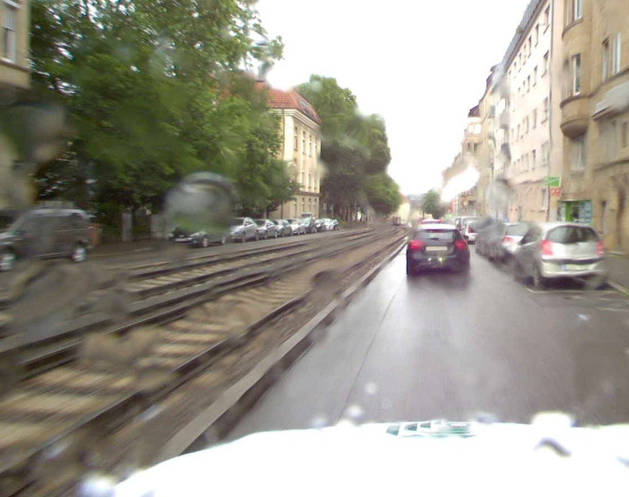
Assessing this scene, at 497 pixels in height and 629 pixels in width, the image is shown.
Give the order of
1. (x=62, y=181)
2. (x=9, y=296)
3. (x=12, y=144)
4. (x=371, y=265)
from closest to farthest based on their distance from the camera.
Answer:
(x=9, y=296) → (x=371, y=265) → (x=12, y=144) → (x=62, y=181)

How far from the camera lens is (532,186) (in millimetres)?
34275

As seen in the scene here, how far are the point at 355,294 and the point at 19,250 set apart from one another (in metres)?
11.0

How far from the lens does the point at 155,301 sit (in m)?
9.85

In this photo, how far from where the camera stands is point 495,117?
5557cm

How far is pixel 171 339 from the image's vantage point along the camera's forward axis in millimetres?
7712

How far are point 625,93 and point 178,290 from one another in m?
15.3

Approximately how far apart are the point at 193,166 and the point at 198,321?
1798cm

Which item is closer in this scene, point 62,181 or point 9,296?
point 9,296

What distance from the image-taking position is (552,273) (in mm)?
11058

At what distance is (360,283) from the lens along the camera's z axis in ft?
39.0

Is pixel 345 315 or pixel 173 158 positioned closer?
pixel 345 315

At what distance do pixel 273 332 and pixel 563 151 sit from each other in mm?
23207

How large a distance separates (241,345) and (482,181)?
69.1 metres

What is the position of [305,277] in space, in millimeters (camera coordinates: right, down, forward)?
(-98, 748, 14983)

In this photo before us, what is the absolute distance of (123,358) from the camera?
6651mm

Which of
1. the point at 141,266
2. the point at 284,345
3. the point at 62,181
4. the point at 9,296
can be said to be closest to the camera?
the point at 284,345

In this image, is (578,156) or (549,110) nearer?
(578,156)

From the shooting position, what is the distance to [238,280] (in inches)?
523

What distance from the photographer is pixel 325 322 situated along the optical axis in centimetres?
791

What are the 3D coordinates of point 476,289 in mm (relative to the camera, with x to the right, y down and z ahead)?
(3533, 886, 11330)

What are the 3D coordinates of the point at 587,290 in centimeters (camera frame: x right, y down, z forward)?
(591, 92, 1084)

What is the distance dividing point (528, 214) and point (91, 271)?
2844cm
